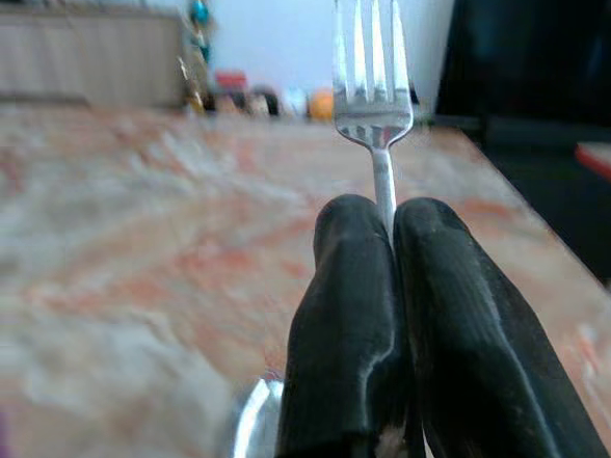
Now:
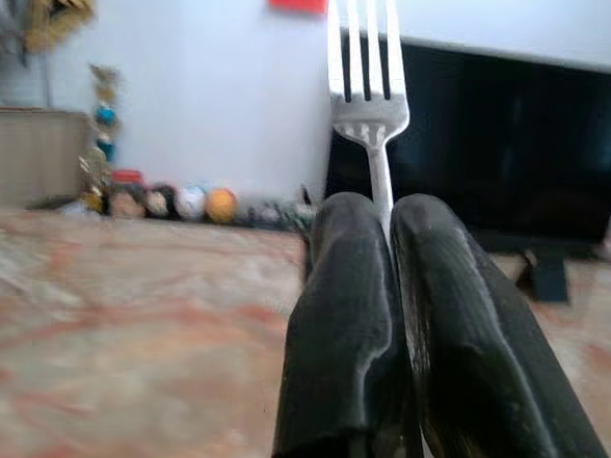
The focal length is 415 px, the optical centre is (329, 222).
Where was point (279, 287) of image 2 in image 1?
[477, 182]
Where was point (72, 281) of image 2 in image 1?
[276, 177]
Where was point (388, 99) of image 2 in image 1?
moved
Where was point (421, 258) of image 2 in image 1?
on the gripper
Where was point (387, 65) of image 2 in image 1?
moved
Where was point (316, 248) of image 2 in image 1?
on the gripper
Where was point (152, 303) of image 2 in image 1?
[370, 198]
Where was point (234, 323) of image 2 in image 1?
[467, 217]
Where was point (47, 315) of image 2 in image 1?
[282, 208]
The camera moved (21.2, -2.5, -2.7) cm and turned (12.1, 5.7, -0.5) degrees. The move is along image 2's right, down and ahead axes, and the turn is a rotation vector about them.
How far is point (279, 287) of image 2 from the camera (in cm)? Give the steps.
Same point in image 1: (477, 182)
Lens distortion: small
Corrected for the turn = (477, 182) rotated by (-12.1, -5.7, 0.5) degrees = (432, 271)
Parallax in x = 432 - 279 = 153 px
Pixels from centre = 432 - 329 = 103 px
Depth = (focal length · move right - pixels from centre · move ahead) / parallax = (415 · 21.2 - 103 · (-2.7)) / 153 = (8798 - (-278.1)) / 153 = 9076.1 / 153 = 59.3 cm
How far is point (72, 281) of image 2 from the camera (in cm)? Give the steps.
Same point in image 1: (276, 177)
Lens distortion: small
Corrected for the turn = (276, 177) rotated by (-12.1, -5.7, 0.5) degrees = (233, 264)
Parallax in x = 233 - 72 = 161 px
Pixels from centre = 233 - 329 = -96 px
Depth = (focal length · move right - pixels from centre · move ahead) / parallax = (415 · 21.2 - (-96) · (-2.7)) / 161 = (8798 - 259.2) / 161 = 8538.8 / 161 = 53.0 cm
